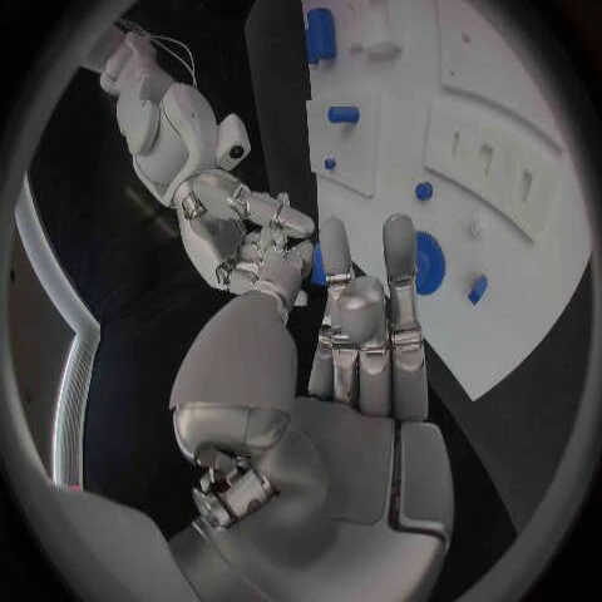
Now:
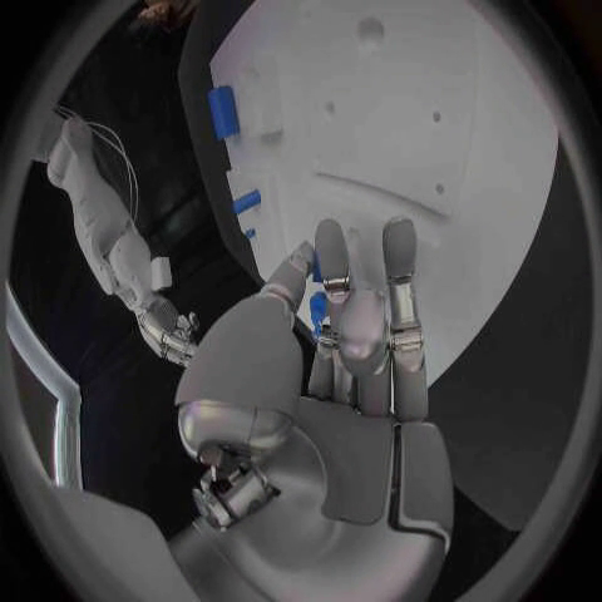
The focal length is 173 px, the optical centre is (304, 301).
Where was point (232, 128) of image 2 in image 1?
[329, 50]
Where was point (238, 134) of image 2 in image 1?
[333, 59]
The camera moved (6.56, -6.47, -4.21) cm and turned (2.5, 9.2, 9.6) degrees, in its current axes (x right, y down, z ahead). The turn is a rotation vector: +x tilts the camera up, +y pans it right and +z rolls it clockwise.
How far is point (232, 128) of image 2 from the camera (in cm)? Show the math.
Same point in image 1: (329, 50)
Lens distortion: too large to triangulate
Depth ≈ 17.5 cm
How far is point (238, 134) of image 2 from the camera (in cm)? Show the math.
Same point in image 1: (333, 59)
Lens distortion: too large to triangulate
Depth ≈ 19.3 cm
